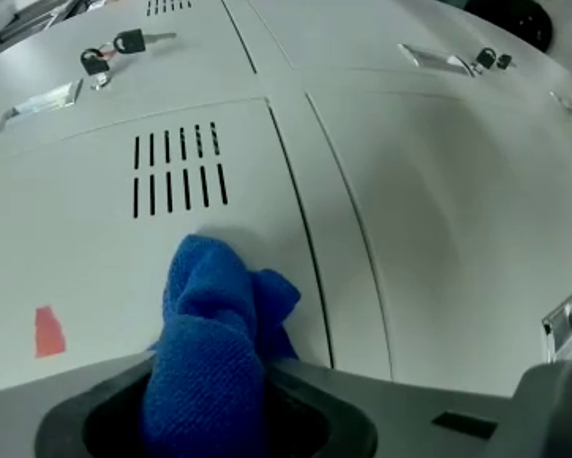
[request] From the camera, how far is the surface at (x=182, y=48)?
[reply] Looks like 19.0 cm.
[request] Estimate the real-world distance between the surface at (x=48, y=89) and the surface at (x=349, y=242).
[reply] Close to 32.0 cm.
[request] how far between the surface at (x=79, y=286) and the surface at (x=291, y=338)
[reply] Approximately 12.2 cm.
[request] Please tell me whether the surface at (x=349, y=242) or the surface at (x=280, y=109) is farther from the camera.
[reply] It's the surface at (x=280, y=109).
[request] Please report the distance between the lens and the surface at (x=293, y=101).
[reply] Approximately 17.7 cm.
[request] What is the Euclidean distance between the surface at (x=280, y=109) and the surface at (x=182, y=48)?
[reply] Around 13.0 cm.
[request] Distance of the surface at (x=48, y=89) from camera < 8 cm? Write 1 for yes and 0 for no.
[reply] 0
